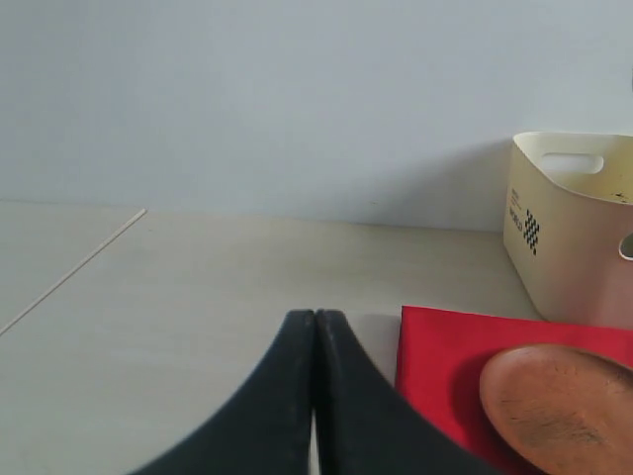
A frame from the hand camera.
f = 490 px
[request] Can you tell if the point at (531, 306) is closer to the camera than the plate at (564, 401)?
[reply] no
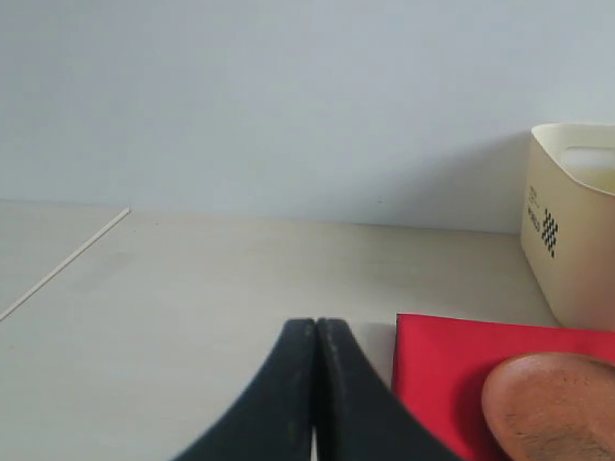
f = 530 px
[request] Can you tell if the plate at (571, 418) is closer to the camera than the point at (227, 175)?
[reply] yes
